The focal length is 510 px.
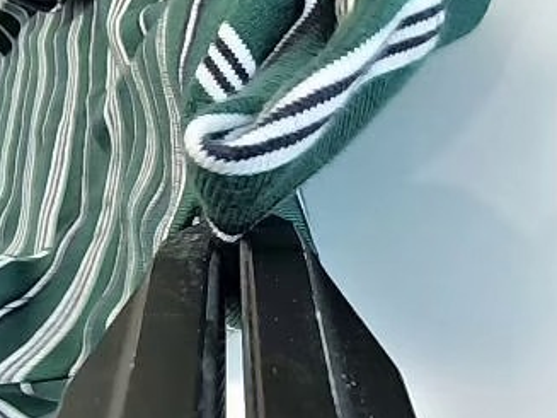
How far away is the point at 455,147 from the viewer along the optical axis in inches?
4.94

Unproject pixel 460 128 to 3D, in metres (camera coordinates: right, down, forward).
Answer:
(0.041, -0.018, 0.126)

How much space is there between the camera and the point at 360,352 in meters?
0.065

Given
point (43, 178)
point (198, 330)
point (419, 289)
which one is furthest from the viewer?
point (43, 178)

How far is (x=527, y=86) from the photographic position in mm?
121

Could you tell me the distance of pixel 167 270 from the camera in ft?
0.234

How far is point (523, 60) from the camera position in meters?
0.124

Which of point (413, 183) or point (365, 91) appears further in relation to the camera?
point (413, 183)

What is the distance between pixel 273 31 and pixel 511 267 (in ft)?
0.219

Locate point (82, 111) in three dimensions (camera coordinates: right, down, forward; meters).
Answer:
(-0.095, -0.048, 0.241)

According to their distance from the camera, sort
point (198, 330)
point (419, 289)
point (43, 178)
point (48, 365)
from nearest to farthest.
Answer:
point (198, 330)
point (419, 289)
point (48, 365)
point (43, 178)

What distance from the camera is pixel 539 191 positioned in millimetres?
113

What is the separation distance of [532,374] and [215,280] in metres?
0.066

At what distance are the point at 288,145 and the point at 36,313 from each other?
0.522ft

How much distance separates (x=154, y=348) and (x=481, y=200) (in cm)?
8.3

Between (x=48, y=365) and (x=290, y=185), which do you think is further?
(x=48, y=365)

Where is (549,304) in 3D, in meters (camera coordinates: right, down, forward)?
(0.050, 0.018, 0.105)

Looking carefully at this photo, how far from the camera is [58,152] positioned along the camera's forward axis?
24.1cm

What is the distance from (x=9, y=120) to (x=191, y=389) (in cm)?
30.6

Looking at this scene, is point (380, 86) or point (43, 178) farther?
point (43, 178)

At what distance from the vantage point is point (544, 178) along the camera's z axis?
114mm

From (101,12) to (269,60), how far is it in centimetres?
20.8

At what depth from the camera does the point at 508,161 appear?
4.67 inches
